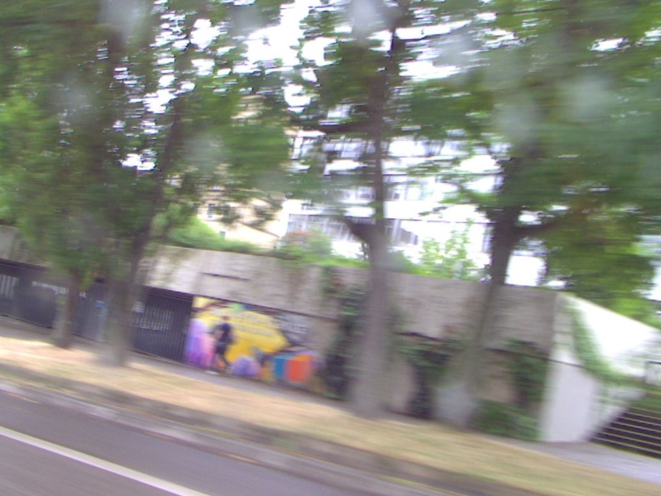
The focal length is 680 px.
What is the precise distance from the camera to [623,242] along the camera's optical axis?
39.2ft

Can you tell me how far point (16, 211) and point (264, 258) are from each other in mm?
9641

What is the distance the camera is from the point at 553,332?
15965mm

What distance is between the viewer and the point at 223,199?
15192 millimetres

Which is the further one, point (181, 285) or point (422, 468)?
point (181, 285)

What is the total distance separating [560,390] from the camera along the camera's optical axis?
1584 centimetres

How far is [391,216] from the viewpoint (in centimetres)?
986

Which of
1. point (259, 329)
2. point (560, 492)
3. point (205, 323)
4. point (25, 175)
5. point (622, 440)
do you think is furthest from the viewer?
point (205, 323)

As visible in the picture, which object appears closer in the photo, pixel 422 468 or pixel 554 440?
pixel 422 468

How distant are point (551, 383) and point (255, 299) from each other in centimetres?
938

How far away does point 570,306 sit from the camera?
16.2 m

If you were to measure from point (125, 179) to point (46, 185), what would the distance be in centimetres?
160

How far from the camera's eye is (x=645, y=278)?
1228 cm

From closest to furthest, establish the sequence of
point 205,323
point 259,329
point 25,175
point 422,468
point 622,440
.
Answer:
point 422,468, point 25,175, point 622,440, point 259,329, point 205,323

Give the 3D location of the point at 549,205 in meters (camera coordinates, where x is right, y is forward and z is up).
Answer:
(2.82, 9.17, 0.50)

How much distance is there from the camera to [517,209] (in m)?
10.6

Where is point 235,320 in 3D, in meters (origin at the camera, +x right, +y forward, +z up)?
(-3.06, 21.42, -2.23)

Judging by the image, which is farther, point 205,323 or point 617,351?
point 205,323

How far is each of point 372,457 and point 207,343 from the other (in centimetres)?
1493

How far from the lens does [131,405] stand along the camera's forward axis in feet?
31.0

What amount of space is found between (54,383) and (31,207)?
186 inches

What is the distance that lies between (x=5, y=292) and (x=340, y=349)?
21931mm

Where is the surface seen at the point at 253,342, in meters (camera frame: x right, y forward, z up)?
(-2.41, 20.86, -2.83)
